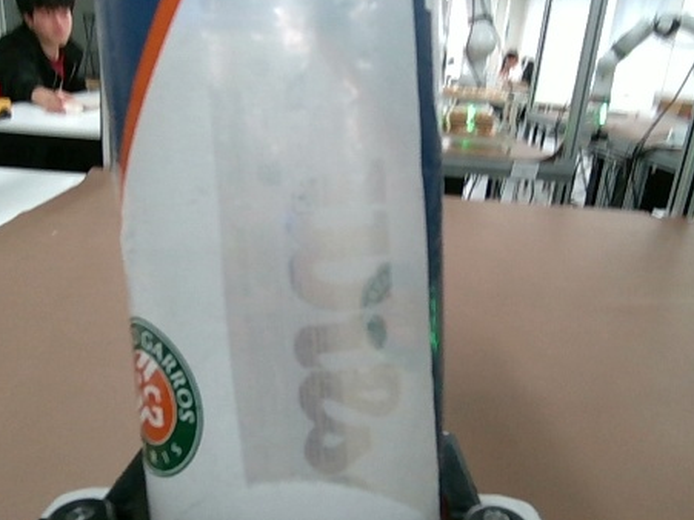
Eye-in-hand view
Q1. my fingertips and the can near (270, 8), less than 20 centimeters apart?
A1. Yes.

